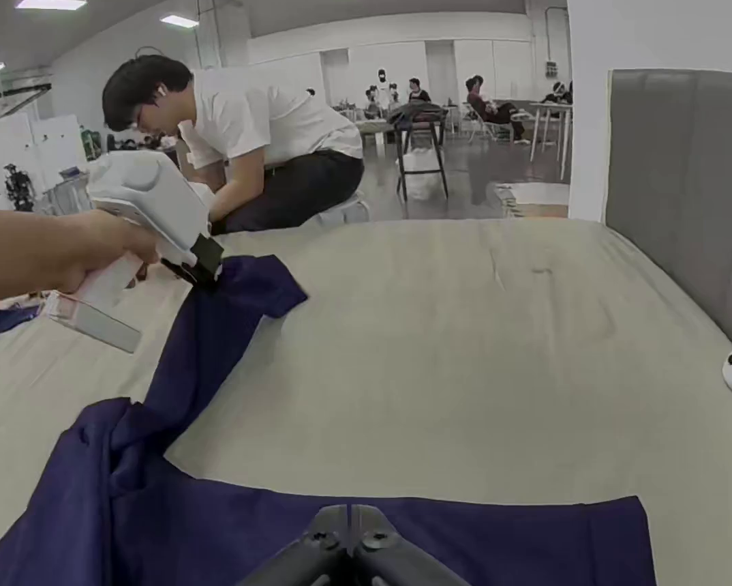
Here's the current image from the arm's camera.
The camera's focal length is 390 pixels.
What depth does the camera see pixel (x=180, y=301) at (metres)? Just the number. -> 0.664
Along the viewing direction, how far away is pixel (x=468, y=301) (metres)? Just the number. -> 0.560
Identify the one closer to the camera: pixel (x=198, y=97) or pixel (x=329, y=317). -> pixel (x=329, y=317)
